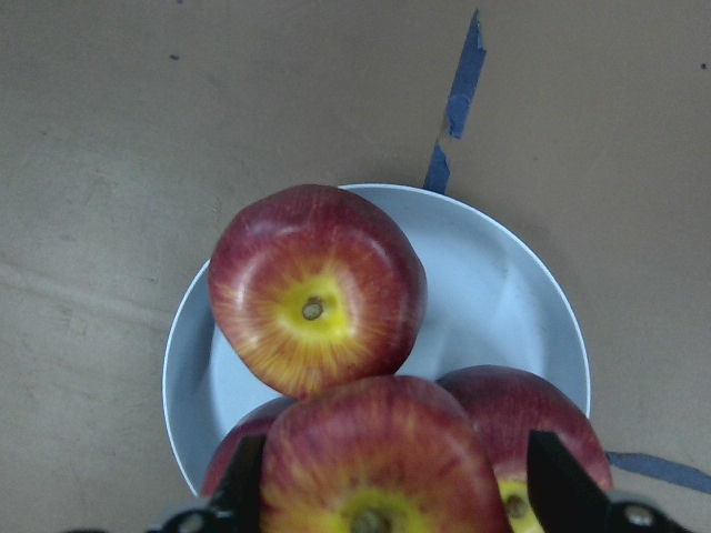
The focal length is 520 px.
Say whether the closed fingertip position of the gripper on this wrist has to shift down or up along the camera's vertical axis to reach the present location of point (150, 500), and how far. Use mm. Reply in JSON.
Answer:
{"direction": "down", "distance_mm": 58}

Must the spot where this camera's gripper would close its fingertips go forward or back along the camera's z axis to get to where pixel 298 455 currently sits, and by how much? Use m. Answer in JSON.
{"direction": "back", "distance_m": 0.037}

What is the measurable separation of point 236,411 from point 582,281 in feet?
0.554

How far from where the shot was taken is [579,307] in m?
0.230

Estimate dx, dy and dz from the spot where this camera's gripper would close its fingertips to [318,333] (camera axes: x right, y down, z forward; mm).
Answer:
(-25, -36, 8)

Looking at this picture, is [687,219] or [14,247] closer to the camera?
[687,219]

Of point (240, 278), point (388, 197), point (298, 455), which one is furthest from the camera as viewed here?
point (388, 197)

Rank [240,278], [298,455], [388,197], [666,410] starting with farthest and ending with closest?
[666,410]
[388,197]
[240,278]
[298,455]

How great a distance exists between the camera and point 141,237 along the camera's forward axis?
9.47 inches

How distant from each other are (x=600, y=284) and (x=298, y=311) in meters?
0.141

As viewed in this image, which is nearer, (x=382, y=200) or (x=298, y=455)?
(x=298, y=455)

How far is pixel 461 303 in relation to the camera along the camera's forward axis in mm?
232

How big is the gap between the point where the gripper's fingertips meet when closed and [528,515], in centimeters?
5.0

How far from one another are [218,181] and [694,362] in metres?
0.229

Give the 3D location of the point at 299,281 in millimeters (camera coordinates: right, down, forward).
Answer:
(-19, 4, 166)

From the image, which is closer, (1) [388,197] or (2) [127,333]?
(1) [388,197]

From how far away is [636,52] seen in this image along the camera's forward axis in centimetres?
21.5

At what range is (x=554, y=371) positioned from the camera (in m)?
0.226

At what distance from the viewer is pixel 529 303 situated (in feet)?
0.738

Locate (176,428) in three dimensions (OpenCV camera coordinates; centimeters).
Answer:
(-8.1, 7.1, 23.0)

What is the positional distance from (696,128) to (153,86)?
0.236 m

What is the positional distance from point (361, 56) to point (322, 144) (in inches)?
1.63

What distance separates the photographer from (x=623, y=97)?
218 millimetres

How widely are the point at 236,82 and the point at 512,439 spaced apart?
0.184m

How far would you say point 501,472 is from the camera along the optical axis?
168 millimetres

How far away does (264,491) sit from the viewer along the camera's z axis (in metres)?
0.123

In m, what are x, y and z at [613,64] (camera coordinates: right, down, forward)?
(0.108, -0.086, 0.217)
